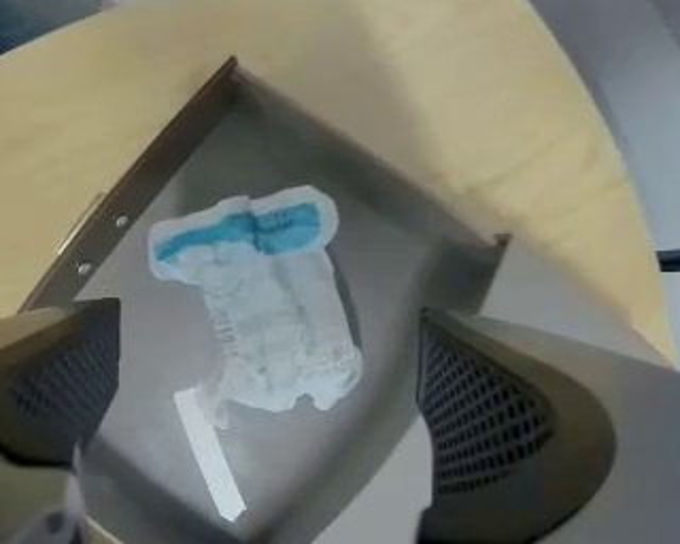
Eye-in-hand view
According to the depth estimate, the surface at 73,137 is 14.8 cm from the camera.
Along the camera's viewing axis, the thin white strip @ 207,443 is 17.3 cm out.
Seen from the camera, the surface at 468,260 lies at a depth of 19.9 cm.
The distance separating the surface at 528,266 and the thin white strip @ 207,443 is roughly 19.2 cm.
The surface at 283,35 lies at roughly 17.5 cm from the camera.
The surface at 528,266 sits 16.5 cm from the camera.
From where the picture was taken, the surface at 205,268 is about 14.1 cm away.
